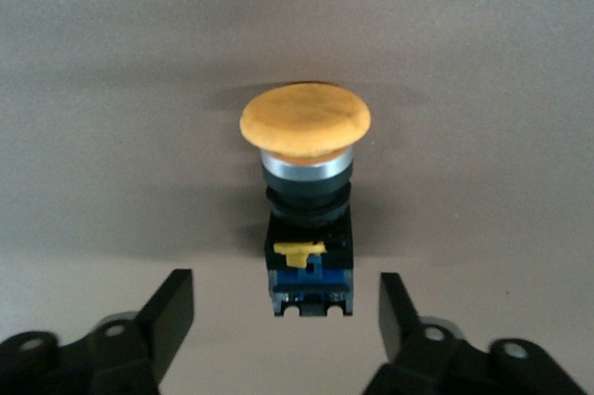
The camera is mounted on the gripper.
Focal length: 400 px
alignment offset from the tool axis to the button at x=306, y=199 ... Right by 1 cm, then up by 5 cm
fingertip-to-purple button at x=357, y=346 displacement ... Not in frame
